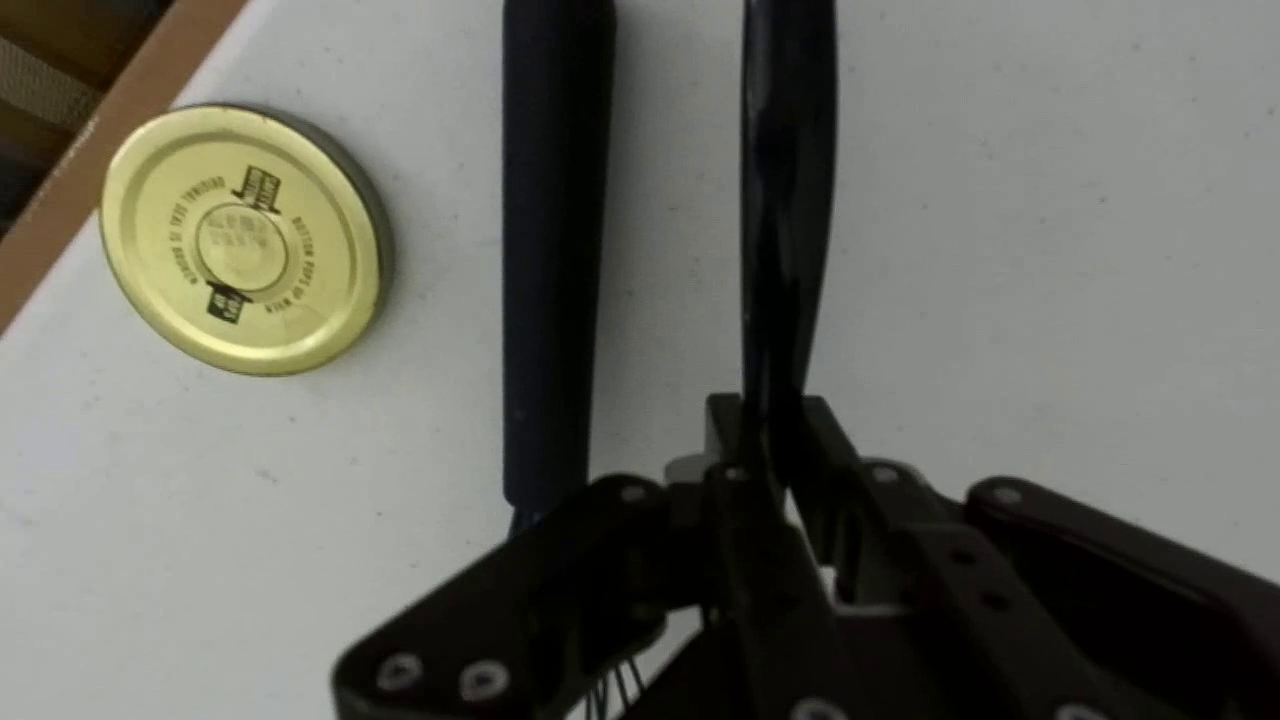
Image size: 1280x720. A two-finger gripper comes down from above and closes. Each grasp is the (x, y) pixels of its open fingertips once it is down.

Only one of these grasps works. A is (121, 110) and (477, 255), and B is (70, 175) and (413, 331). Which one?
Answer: B

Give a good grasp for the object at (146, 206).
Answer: [[135, 68], [355, 391]]

